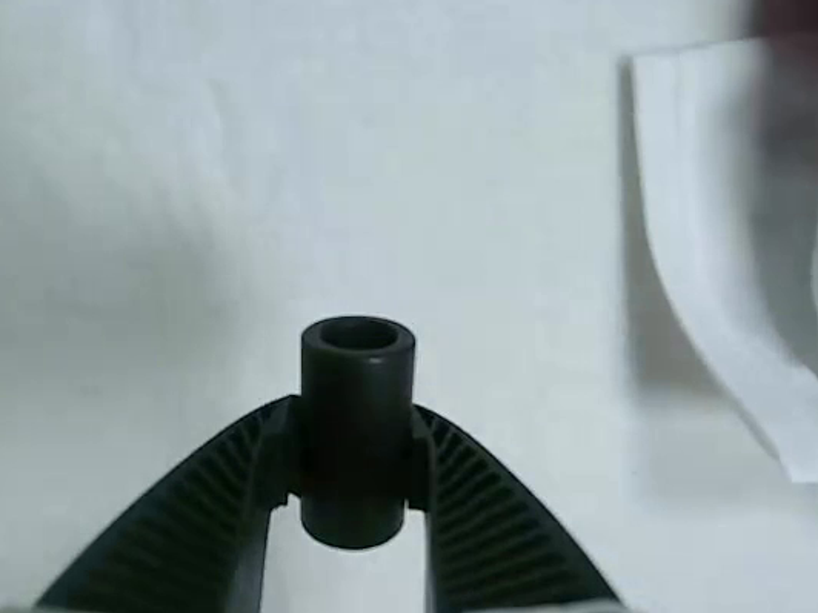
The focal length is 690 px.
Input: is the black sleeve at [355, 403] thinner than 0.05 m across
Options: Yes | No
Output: Yes
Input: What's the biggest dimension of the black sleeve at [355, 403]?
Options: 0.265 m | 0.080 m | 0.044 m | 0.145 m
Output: 0.044 m
